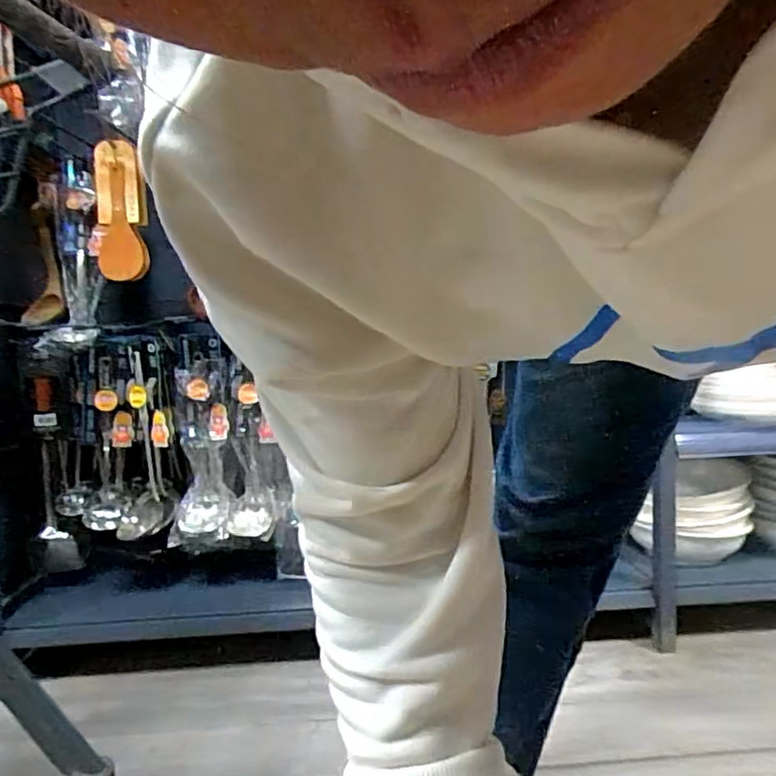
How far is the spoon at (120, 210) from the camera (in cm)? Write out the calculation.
Edge pixels: (115, 139), (122, 282)
Actual span across the view ≈ 25.1 cm
Apparent span = √((122 - 115)² + (282 - 139)²) = 143 px
Focal length ≈ 600 px
Depth = focal length × actual span / apparent span = 600 × 25.1 / 143 = 105.3 cm
